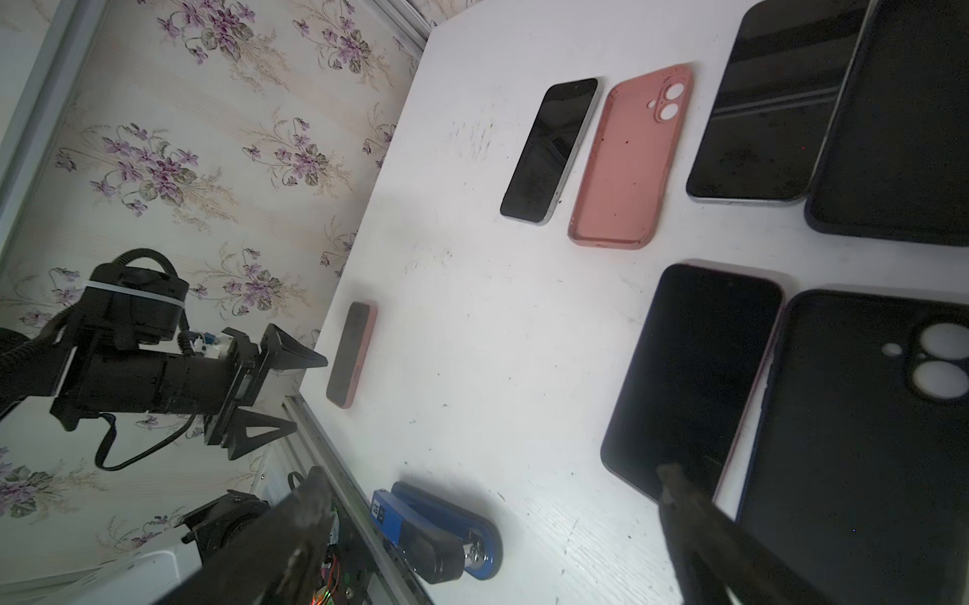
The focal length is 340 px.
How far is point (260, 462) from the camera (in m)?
0.66
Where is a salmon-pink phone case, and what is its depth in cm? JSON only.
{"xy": [637, 133], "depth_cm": 30.1}
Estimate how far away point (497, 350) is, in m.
0.34
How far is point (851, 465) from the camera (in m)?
0.17
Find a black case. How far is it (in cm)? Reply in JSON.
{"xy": [856, 492], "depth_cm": 16.5}
